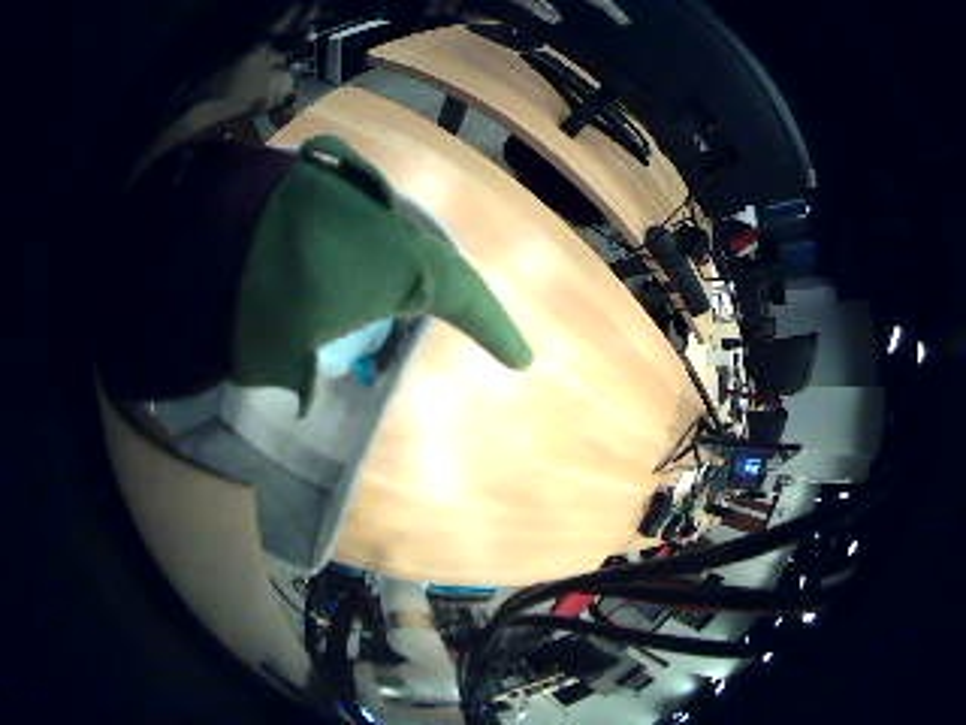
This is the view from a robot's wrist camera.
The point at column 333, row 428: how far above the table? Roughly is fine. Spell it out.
Twenty-two millimetres.

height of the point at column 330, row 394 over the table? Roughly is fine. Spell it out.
Twenty-three millimetres.

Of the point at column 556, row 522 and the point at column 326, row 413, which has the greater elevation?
The point at column 326, row 413.

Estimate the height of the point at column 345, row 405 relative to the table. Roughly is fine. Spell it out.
Twenty-two millimetres.

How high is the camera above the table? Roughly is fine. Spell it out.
Three hundred twenty-two millimetres.

